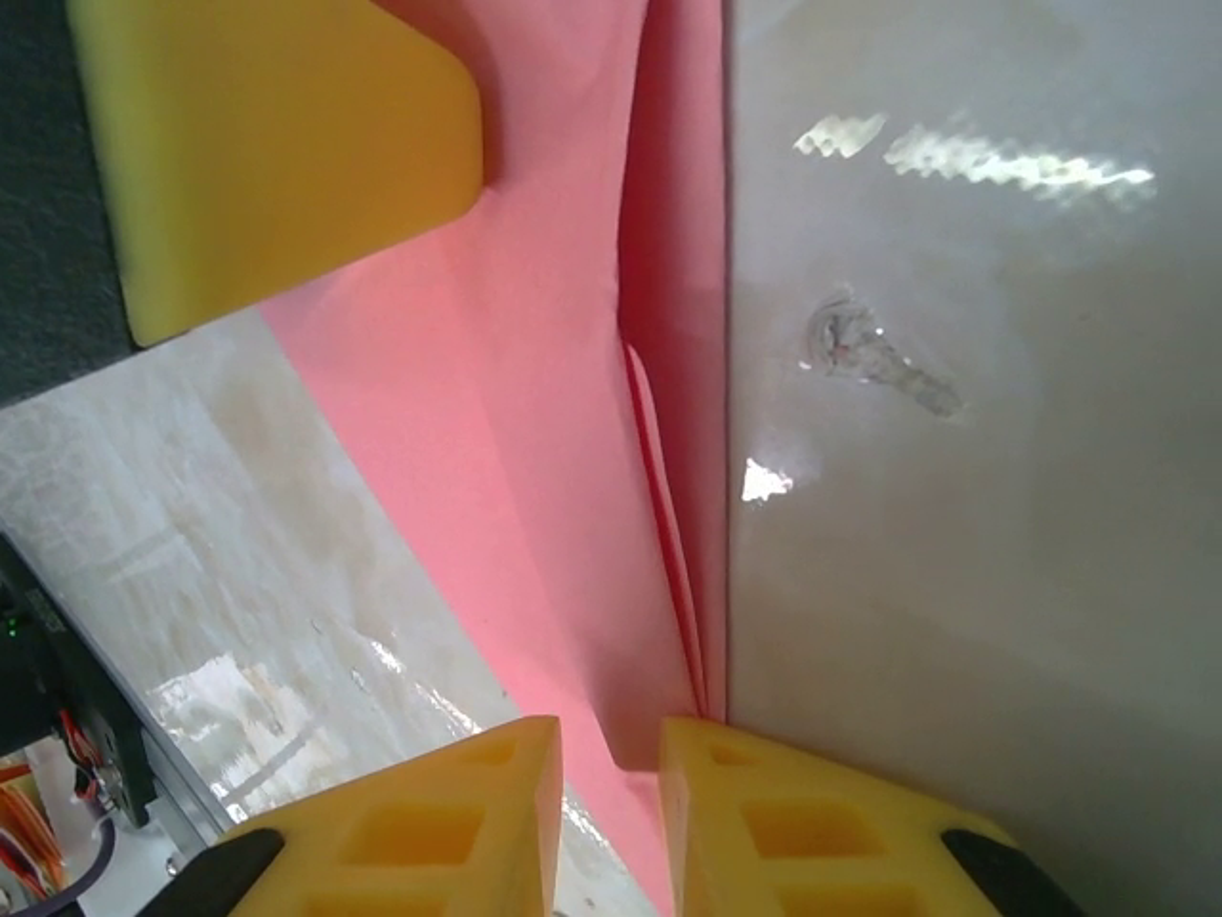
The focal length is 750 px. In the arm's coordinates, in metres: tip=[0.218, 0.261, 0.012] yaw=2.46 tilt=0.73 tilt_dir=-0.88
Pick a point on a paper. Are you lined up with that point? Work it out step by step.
Paper: at (461, 358)
Spot straight below the gripper: (634, 737)
Error right in the picture ≈ -0.028 m
Error up in the picture ≈ 0.046 m
Picture right, in the arm's axes = (cos(yaw), sin(yaw)) = (cos(2.46), sin(2.46)) = (-0.777, 0.630)
Picture up, in the arm's axes = (-sin(yaw), cos(yaw)) = (-0.630, -0.777)
Move = error right × picture right + error up × picture up = -0.028 × (-0.777, 0.630) + 0.046 × (-0.630, -0.777) = (-0.007, -0.053) m
Goal = tip + move = (0.218, 0.261) + (-0.007, -0.053) = (0.211, 0.208) m
Length of the move = √((-0.007)² + (-0.053)²) = 0.053 m
Lined up (within 0.02 m)? 0.053 ≥ 0.02, so no
